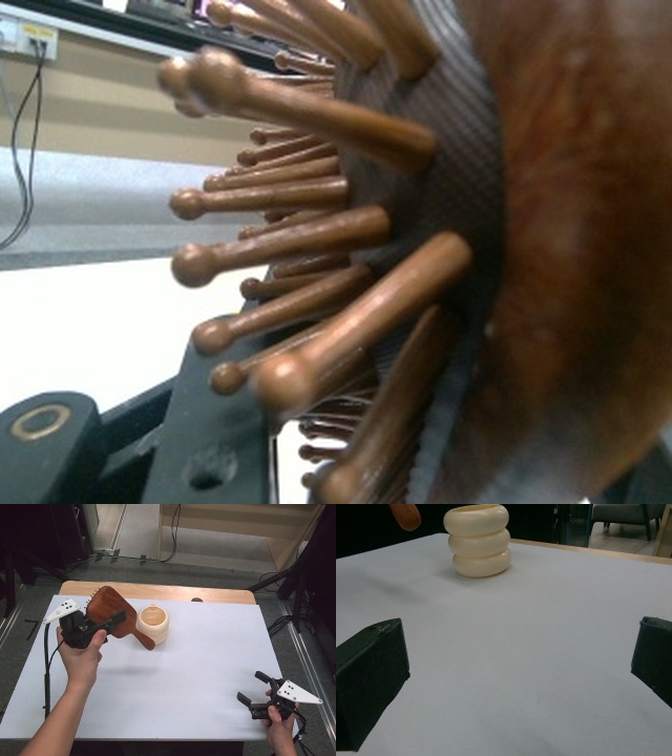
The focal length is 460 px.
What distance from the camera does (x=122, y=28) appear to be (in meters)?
1.240

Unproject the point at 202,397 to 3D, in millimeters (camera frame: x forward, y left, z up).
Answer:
(68, 19, -21)

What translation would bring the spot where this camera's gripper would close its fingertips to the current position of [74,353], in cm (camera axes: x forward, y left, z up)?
(23.3, 20.8, -6.8)

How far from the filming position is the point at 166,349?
0.379 meters

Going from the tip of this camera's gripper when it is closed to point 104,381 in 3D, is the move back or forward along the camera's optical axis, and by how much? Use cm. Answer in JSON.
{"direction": "forward", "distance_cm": 22.1}

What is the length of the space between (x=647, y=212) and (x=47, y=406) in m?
0.078

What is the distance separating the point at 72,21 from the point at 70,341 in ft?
3.813

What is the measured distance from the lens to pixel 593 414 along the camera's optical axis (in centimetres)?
4.8

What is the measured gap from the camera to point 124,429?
7.2 centimetres

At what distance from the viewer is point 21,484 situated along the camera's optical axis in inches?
2.17

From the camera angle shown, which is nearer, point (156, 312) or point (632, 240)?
point (632, 240)

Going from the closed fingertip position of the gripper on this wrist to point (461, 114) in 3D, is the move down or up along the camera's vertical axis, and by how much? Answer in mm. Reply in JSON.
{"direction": "up", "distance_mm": 24}

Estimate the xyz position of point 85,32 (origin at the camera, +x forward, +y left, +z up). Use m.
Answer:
(1.219, 0.657, 0.576)

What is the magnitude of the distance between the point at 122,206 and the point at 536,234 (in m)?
1.994

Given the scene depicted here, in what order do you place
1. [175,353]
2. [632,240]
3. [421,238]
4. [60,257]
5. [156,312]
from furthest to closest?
[60,257] → [156,312] → [175,353] → [421,238] → [632,240]

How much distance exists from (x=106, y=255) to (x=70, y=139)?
0.387 metres

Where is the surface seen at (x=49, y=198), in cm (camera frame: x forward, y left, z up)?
(170.4, 104.4, 19.6)

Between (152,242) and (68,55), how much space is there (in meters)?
0.672

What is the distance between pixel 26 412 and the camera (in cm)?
6.5

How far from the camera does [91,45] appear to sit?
4.175 feet

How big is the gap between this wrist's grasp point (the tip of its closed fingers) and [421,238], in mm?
50

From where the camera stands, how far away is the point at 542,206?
4.6 centimetres

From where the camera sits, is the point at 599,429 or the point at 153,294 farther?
the point at 153,294

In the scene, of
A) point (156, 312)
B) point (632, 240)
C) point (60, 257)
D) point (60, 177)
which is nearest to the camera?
point (632, 240)

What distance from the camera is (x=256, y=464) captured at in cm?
5.6

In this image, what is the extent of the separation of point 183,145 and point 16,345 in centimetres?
133.4

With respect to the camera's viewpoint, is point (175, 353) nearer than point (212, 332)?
No
